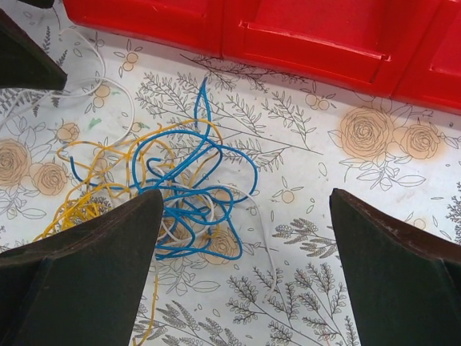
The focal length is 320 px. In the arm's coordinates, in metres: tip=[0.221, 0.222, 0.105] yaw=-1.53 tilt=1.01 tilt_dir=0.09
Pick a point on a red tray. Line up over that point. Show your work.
Red tray: at (312, 50)
Going straight down, the gripper lands at: (257, 198)
Offset right in the image: about 0.039 m
Offset up in the image: about 0.093 m
Image right, in the arm's axes = (cos(yaw), sin(yaw)) = (cos(-1.53), sin(-1.53)) = (0.041, -0.999)
Image up, in the arm's axes = (-sin(yaw), cos(yaw)) = (0.999, 0.041)
Move = offset right * image right + offset up * image up = 0.039 * (0.041, -0.999) + 0.093 * (0.999, 0.041) = (0.095, -0.035) m
Target = tip + move = (0.221, 0.222) + (0.095, -0.035) = (0.316, 0.187) m
Distance to move = sqrt(0.095^2 + (-0.035)^2) = 0.101 m
Lined up to begin with (within 0.02 m)? 0.101 >= 0.02, so no
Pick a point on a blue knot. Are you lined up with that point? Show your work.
Blue knot: at (184, 195)
Going straight down, the gripper lands at: (257, 198)
Offset right in the image: about -0.055 m
Offset up in the image: about 0.002 m
Image right, in the arm's axes = (cos(yaw), sin(yaw)) = (cos(-1.53), sin(-1.53)) = (0.041, -0.999)
Image up, in the arm's axes = (-sin(yaw), cos(yaw)) = (0.999, 0.041)
Move = offset right * image right + offset up * image up = -0.055 * (0.041, -0.999) + 0.002 * (0.999, 0.041) = (0.000, 0.055) m
Target = tip + move = (0.221, 0.222) + (0.000, 0.055) = (0.221, 0.277) m
Distance to move = sqrt(0.000^2 + 0.055^2) = 0.055 m
Lined up (within 0.02 m)? 0.055 >= 0.02, so no
